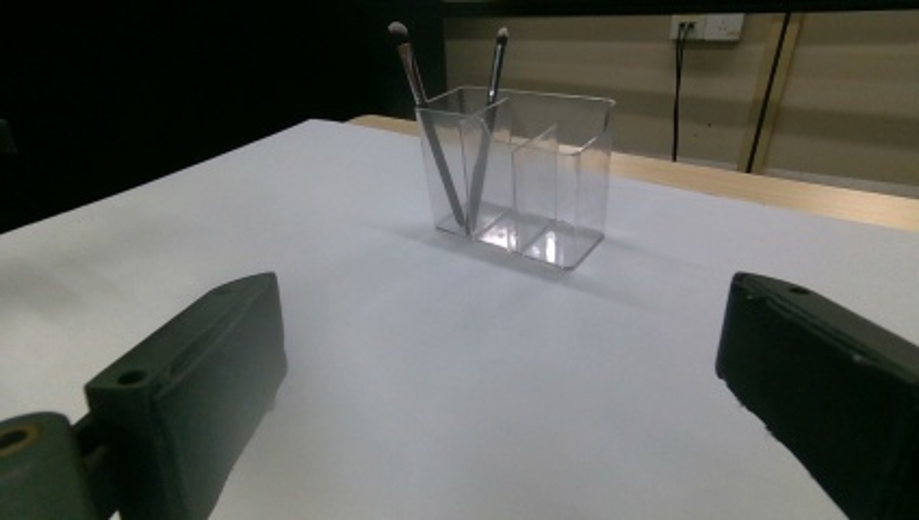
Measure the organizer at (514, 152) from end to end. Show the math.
Real size ≈ 13.3 cm
Endpoints: (425, 169), (608, 185)
Size in the image = √((608 - 425)² + (185 - 169)²) = 184 px
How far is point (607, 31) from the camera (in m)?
1.372
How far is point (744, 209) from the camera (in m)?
0.366
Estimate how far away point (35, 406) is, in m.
0.266
